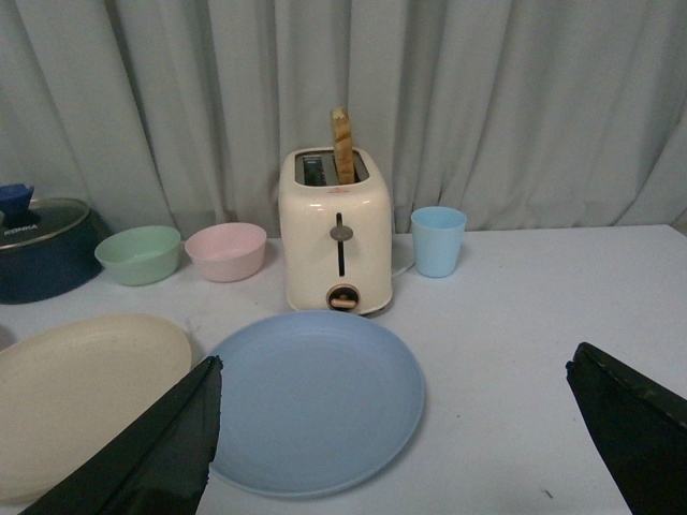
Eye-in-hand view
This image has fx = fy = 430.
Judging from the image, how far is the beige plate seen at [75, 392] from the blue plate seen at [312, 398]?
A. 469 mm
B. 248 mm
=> B. 248 mm
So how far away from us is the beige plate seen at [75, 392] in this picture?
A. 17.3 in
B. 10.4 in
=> A. 17.3 in
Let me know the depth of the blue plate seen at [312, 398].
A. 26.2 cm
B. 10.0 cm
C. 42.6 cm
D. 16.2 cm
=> C. 42.6 cm
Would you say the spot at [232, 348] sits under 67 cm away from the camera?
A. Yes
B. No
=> A. Yes
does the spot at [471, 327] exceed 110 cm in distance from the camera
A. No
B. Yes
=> A. No
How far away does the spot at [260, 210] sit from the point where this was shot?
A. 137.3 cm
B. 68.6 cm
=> B. 68.6 cm
